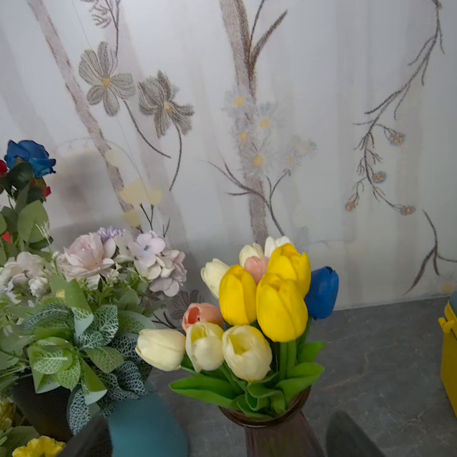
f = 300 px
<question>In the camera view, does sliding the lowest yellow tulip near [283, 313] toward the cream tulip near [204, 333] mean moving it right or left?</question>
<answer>Left</answer>
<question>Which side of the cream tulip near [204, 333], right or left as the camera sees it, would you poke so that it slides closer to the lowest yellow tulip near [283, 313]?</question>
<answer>Left</answer>
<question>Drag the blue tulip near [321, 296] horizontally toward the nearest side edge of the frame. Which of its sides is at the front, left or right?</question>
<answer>Right</answer>
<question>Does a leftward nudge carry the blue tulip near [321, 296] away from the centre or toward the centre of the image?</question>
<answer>Toward the centre</answer>
